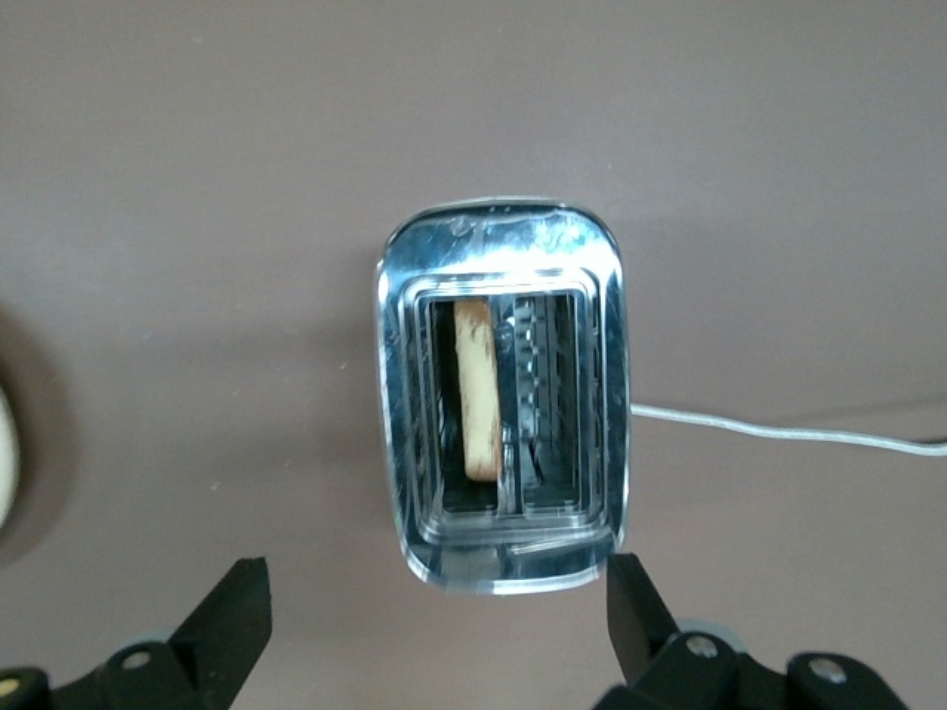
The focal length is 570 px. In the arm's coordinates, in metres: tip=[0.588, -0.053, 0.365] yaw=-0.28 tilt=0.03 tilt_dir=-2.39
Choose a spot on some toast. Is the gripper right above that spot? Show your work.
Toast: at (477, 389)
Spot straight below the gripper: (461, 409)
Gap right in the picture ~ 0.010 m
Gap up in the picture ~ 0.013 m
Picture right, in the arm's axes = (cos(yaw), sin(yaw)) = (cos(-0.28), sin(-0.28)) = (0.961, -0.276)
Picture up, in the arm's axes = (-sin(yaw), cos(yaw)) = (0.276, 0.961)
Move = gap right * picture right + gap up * picture up = 0.010 * (0.961, -0.276) + 0.013 * (0.276, 0.961) = (0.013, 0.010) m
Target = tip + move = (0.588, -0.053) + (0.013, 0.010) = (0.601, -0.043) m
Length of the move = sqrt(0.013**2 + 0.010**2) = 0.016 m
Lined up (within 0.02 m)? 0.016 < 0.02, so yes
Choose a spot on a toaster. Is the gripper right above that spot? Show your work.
Toaster: at (499, 518)
Spot straight below the gripper: (461, 409)
Gap right in the picture ~ 0.024 m
Gap up in the picture ~ -0.071 m
Picture right, in the arm's axes = (cos(yaw), sin(yaw)) = (cos(-0.28), sin(-0.28)) = (0.961, -0.276)
Picture up, in the arm's axes = (-sin(yaw), cos(yaw)) = (0.276, 0.961)
Move = gap right * picture right + gap up * picture up = 0.024 * (0.961, -0.276) + (-0.071) * (0.276, 0.961) = (0.003, -0.075) m
Target = tip + move = (0.588, -0.053) + (0.003, -0.075) = (0.591, -0.128) m
Length of the move = sqrt(0.003**2 + (-0.075)**2) = 0.075 m
Lined up (within 0.02 m)? 0.075 >= 0.02, so no
